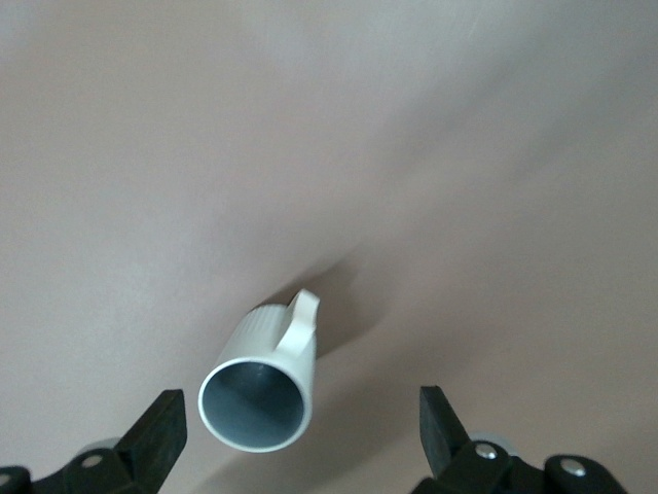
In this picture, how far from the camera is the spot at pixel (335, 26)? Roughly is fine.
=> 31 centimetres
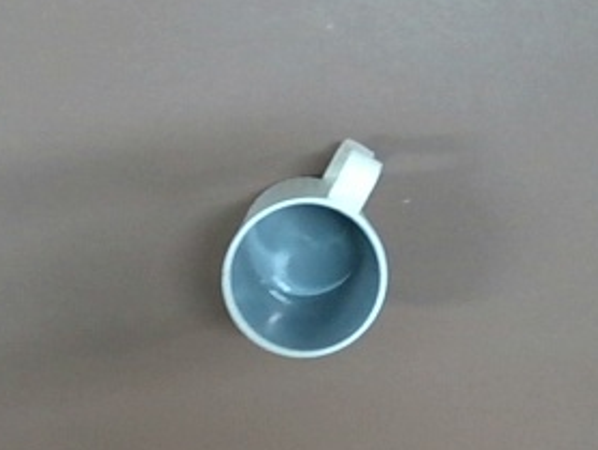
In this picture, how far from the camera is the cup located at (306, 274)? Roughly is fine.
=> 51 centimetres
